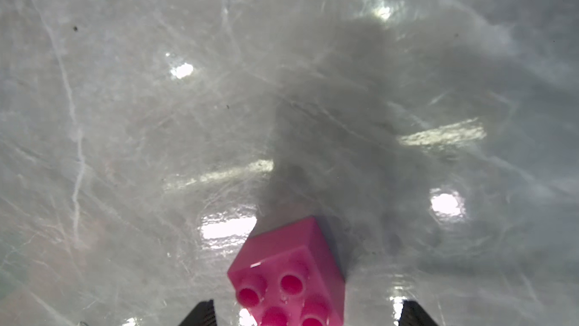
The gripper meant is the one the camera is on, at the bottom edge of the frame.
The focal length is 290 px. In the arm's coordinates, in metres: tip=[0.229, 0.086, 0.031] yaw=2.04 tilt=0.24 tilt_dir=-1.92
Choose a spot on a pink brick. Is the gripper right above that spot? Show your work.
Pink brick: at (288, 284)
Where the gripper would land: (309, 316)
Gap right in the image ~ -0.008 m
Gap up in the image ~ 0.012 m
Image right, in the arm's axes = (cos(yaw), sin(yaw)) = (cos(2.04), sin(2.04)) = (-0.452, 0.892)
Image up, in the arm's axes = (-sin(yaw), cos(yaw)) = (-0.892, -0.452)
Move = gap right * image right + gap up * image up = -0.008 * (-0.452, 0.892) + 0.012 * (-0.892, -0.452) = (-0.007, -0.013) m
Target = tip + move = (0.229, 0.086) + (-0.007, -0.013) = (0.222, 0.073) m
Length of the move = sqrt((-0.007)**2 + (-0.013)**2) = 0.015 m
Lined up (within 0.02 m)? 0.015 < 0.02, so yes
